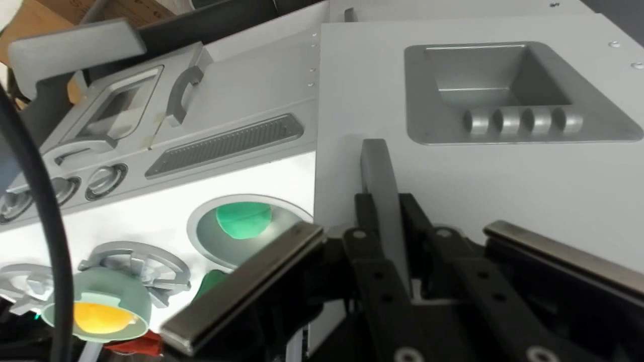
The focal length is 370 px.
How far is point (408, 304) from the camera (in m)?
0.086
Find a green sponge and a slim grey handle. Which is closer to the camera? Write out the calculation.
Green sponge: at (242, 216), depth ~ 42.4 cm
Slim grey handle: at (191, 77), depth ~ 52.4 cm
Comparison: 42.4 < 52.4
Closer: green sponge
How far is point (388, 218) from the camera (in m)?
0.147
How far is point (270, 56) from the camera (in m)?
0.514
